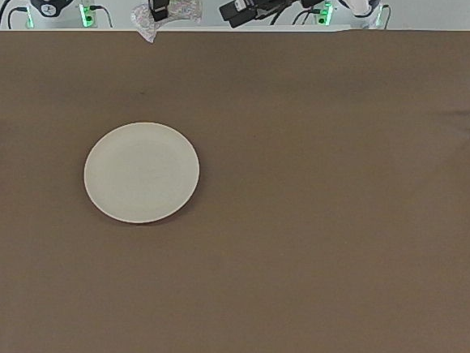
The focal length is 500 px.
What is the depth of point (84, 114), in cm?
109.6
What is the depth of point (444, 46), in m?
1.229
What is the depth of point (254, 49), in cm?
121.6
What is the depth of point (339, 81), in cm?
116.4
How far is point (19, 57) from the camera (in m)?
1.183
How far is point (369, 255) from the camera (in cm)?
91.8
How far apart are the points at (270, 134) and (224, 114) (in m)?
0.111
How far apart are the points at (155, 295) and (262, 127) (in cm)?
41.8
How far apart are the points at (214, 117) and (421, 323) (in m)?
0.558
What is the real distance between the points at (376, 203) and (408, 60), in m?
0.412
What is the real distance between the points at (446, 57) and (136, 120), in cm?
76.3
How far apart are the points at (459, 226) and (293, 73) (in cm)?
47.6
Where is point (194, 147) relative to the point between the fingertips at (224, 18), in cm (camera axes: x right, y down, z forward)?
-5.4, 21.1, 25.5
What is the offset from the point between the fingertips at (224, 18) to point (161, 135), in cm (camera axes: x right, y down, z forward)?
-12.2, 18.6, 27.0
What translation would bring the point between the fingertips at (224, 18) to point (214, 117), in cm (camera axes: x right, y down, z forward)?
-1.1, 14.8, 32.2
